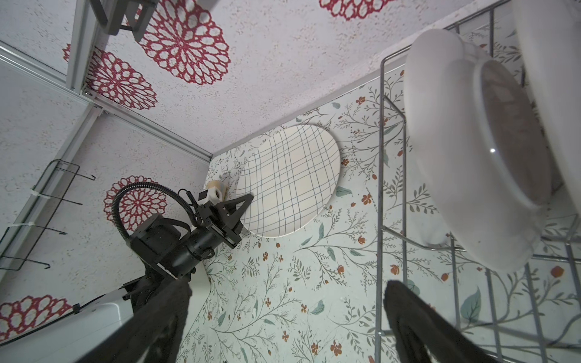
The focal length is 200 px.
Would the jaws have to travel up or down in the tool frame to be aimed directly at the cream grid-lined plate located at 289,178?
down
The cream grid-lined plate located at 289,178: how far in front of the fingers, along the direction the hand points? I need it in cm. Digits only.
35.6
